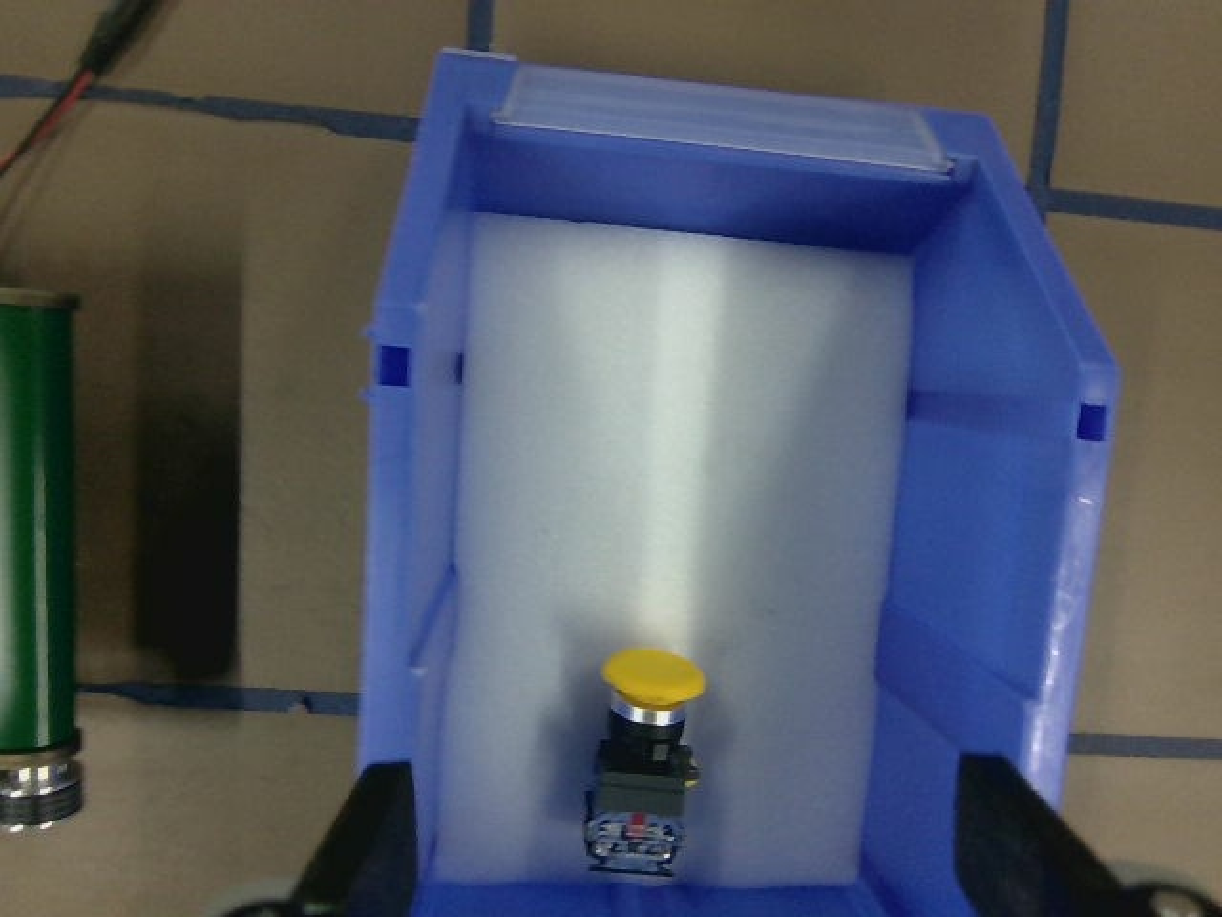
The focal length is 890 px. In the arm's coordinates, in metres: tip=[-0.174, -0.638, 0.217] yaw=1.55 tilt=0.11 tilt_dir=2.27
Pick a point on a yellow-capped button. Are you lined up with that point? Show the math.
Yellow-capped button: at (655, 679)
Spot straight below the gripper: (606, 589)
Error right in the image ≈ 0.016 m
Error up in the image ≈ -0.029 m
Image right, in the arm's axes = (cos(yaw), sin(yaw)) = (cos(1.55), sin(1.55)) = (0.021, 1.000)
Image up, in the arm's axes = (-sin(yaw), cos(yaw)) = (-1.000, 0.021)
Move = error right × image right + error up × image up = 0.016 × (0.021, 1.000) + (-0.029) × (-1.000, 0.021) = (0.029, 0.015) m
Goal = tip + move = (-0.174, -0.638) + (0.029, 0.015) = (-0.145, -0.623) m
Length of the move = √(0.029² + 0.015²) = 0.033 m
Lined up (within 0.02 m)? 0.033 ≥ 0.02, so no
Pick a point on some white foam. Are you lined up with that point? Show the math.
White foam: at (684, 402)
Spot straight below the gripper: (606, 589)
Error right in the image ≈ 0.031 m
Error up in the image ≈ 0.073 m
Image right, in the arm's axes = (cos(yaw), sin(yaw)) = (cos(1.55), sin(1.55)) = (0.021, 1.000)
Image up, in the arm's axes = (-sin(yaw), cos(yaw)) = (-1.000, 0.021)
Move = error right × image right + error up × image up = 0.031 × (0.021, 1.000) + 0.073 × (-1.000, 0.021) = (-0.072, 0.033) m
Goal = tip + move = (-0.174, -0.638) + (-0.072, 0.033) = (-0.246, -0.605) m
Length of the move = √((-0.072)² + 0.033²) = 0.079 m
Lined up (within 0.02 m)? 0.079 ≥ 0.02, so no
